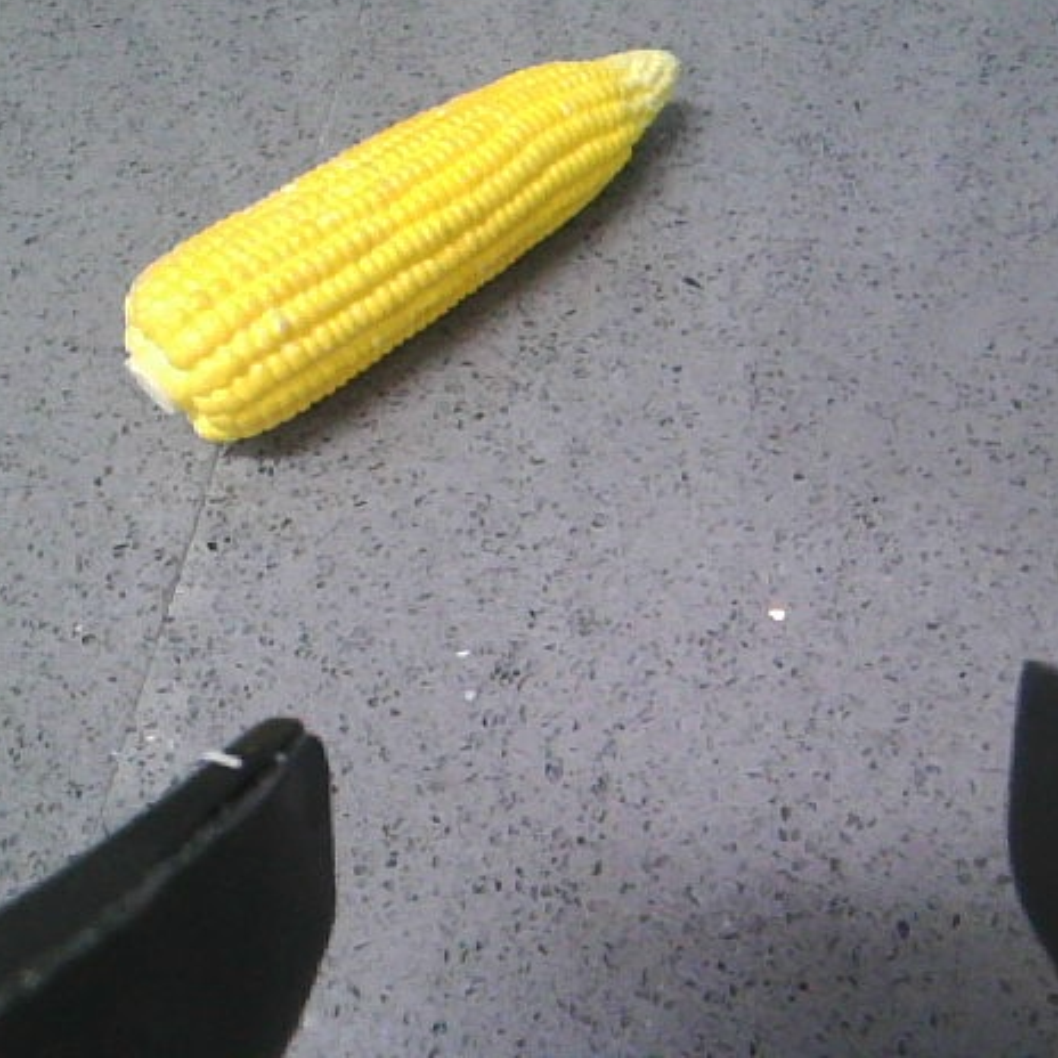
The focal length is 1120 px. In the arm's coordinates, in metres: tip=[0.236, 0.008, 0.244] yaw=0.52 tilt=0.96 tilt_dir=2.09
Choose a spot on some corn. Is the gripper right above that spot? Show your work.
Corn: at (270, 306)
Spot straight below the gripper: (691, 1023)
Error right in the image ≈ -0.097 m
Error up in the image ≈ 0.150 m
Image right, in the arm's axes = (cos(yaw), sin(yaw)) = (cos(0.52), sin(0.52)) = (0.868, 0.497)
Image up, in the arm's axes = (-sin(yaw), cos(yaw)) = (-0.497, 0.868)
Move = error right * image right + error up * image up = -0.097 * (0.868, 0.497) + 0.150 * (-0.497, 0.868) = (-0.159, 0.082) m
Target = tip + move = (0.236, 0.008) + (-0.159, 0.082) = (0.077, 0.090) m
Length of the move = sqrt((-0.159)^2 + 0.082^2) = 0.179 m
Lined up (within 0.02 m)? 0.179 >= 0.02, so no
